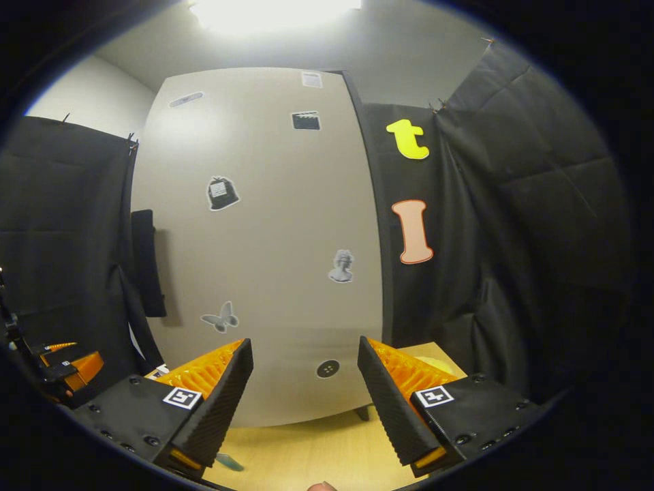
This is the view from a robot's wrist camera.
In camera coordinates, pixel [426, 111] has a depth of 1.007 m.
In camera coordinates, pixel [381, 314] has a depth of 0.339 m.
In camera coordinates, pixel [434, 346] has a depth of 0.734 m.
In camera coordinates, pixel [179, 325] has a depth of 0.212 m.
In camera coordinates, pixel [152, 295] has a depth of 0.193 m.
